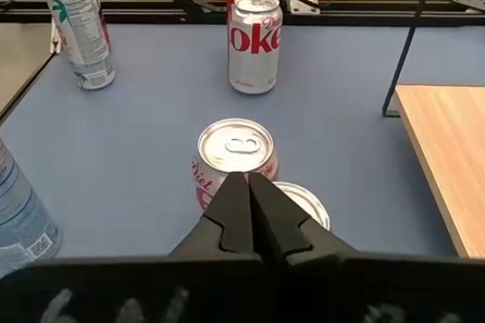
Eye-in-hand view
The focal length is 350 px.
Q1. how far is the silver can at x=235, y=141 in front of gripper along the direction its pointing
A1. about 5.5 in

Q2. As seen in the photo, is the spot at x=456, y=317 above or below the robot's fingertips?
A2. below

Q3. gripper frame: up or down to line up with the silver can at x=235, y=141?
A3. down

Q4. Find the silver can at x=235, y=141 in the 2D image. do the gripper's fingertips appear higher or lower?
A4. lower

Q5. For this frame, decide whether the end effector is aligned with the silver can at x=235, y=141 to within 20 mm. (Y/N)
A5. N

